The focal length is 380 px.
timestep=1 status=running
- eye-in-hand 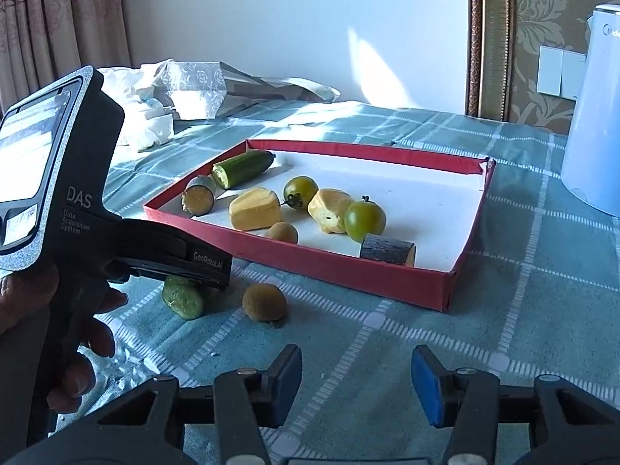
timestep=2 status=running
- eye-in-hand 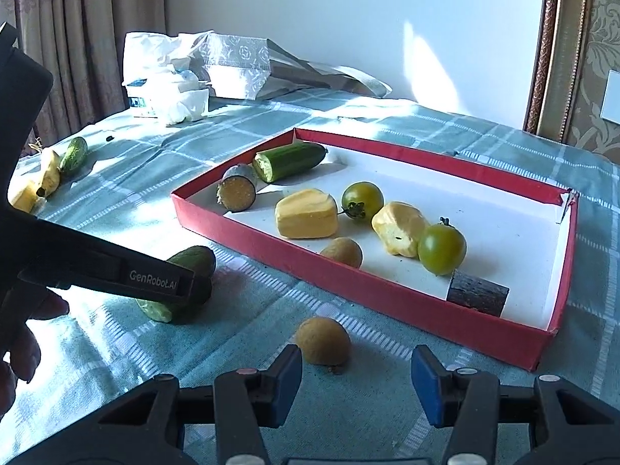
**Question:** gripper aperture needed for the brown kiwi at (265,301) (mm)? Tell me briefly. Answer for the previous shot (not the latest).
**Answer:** From the image, the width of the brown kiwi at (265,301) is estimated at 32 millimeters.

